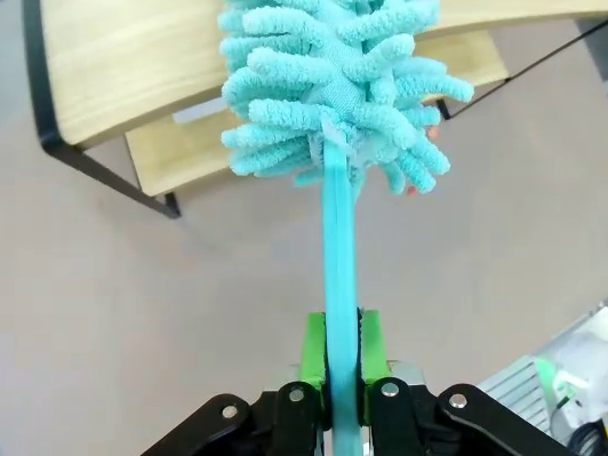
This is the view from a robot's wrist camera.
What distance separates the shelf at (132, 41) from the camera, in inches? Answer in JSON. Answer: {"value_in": 6.7}
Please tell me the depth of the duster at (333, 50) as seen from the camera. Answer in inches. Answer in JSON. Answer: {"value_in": 4.8}
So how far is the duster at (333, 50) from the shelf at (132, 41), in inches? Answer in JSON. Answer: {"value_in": 4.3}
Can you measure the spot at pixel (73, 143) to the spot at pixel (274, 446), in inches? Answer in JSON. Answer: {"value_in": 6.0}
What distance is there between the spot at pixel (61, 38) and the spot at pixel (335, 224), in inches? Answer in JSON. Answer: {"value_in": 6.4}
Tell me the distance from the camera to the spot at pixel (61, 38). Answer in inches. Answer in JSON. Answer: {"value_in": 6.4}
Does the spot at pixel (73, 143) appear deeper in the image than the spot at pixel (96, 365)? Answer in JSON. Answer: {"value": false}
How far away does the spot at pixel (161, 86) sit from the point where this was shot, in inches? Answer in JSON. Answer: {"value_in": 6.8}
